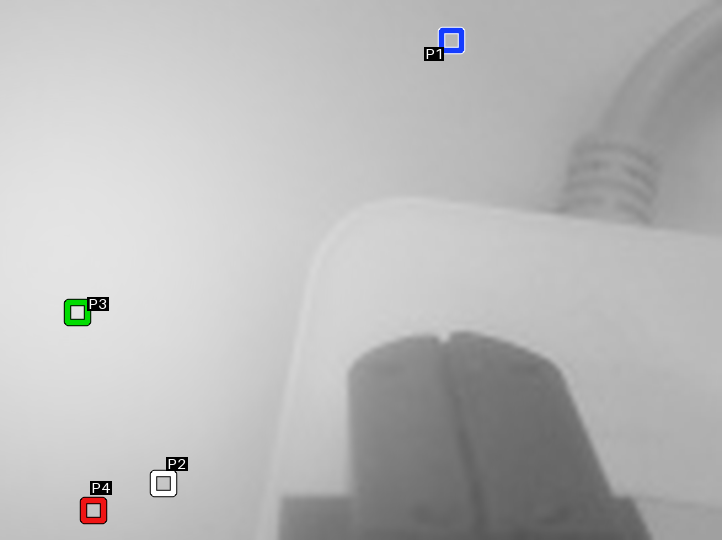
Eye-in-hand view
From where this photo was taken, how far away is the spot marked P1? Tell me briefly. Estimated at 18.7 cm.
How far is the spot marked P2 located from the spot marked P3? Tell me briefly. Looks like 2.9 cm.
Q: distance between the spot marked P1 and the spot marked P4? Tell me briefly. roughly 9.1 cm
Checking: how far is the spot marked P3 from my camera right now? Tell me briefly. Roughly 17.0 cm.
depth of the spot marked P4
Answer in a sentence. I'd estimate 15.8 cm.
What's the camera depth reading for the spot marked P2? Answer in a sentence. It's about 15.9 cm away.
